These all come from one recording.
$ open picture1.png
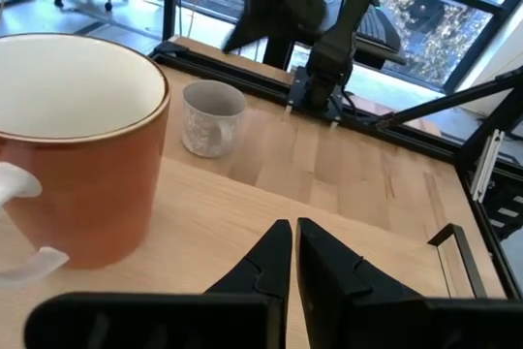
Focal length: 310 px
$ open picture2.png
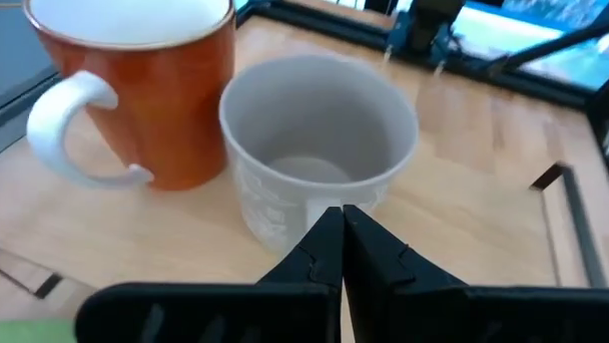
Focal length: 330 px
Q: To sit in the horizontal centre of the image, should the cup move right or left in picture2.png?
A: right
